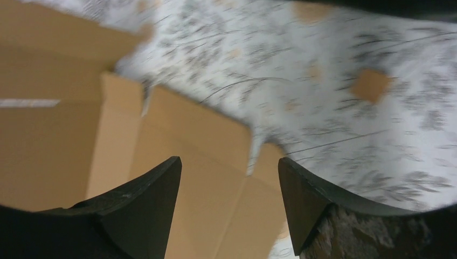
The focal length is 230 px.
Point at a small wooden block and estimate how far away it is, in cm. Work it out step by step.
Pixel: (372, 84)
Edges: (358, 77), (383, 93)
Size in pixels = √((383 - 358)² + (93 - 77)²) = 30 px
Actual size ≈ 2.6 cm
Depth = focal length · actual size / size in pixels = 230 · 2.6 / 30 = 19.9 cm
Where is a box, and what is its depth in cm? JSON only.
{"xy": [83, 141], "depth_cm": 37.0}
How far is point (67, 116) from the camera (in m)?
0.329
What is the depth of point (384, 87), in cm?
20.9
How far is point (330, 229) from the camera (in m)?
0.073
